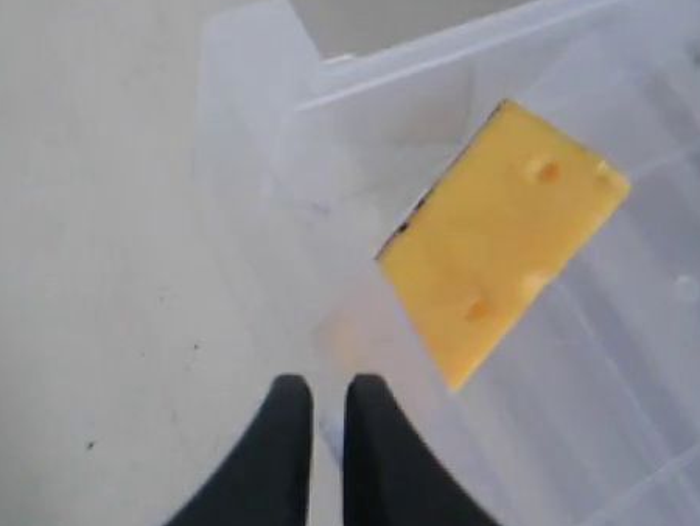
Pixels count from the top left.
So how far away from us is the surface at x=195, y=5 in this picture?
38.4 cm.
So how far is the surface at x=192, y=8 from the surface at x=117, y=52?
roughly 5.0 cm
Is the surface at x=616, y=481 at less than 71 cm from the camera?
Yes.
